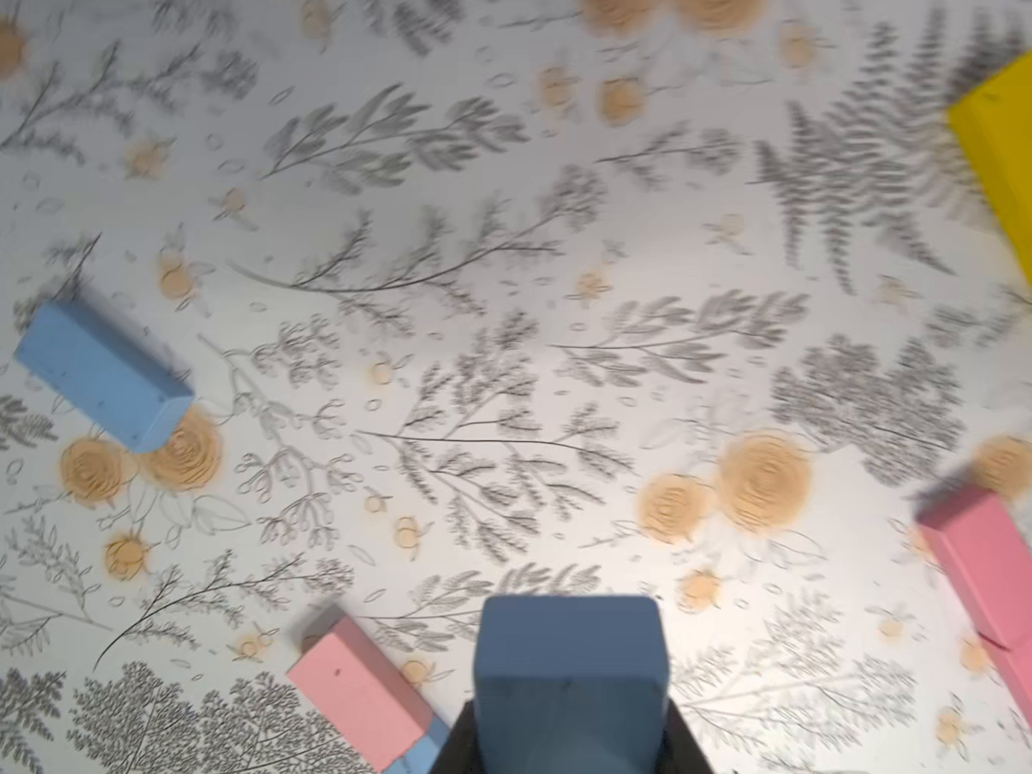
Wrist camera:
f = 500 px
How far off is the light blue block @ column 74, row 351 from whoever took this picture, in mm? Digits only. 203
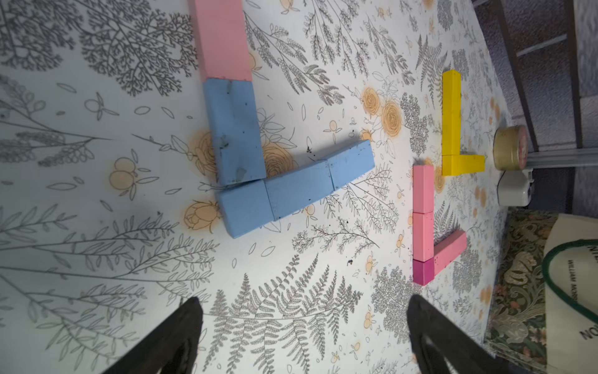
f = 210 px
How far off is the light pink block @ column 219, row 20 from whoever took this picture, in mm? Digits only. 125
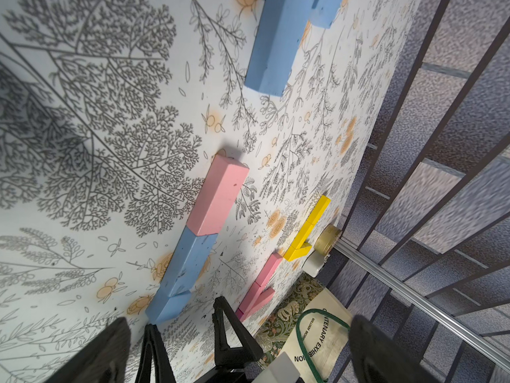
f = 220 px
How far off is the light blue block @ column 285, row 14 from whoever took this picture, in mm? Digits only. 128
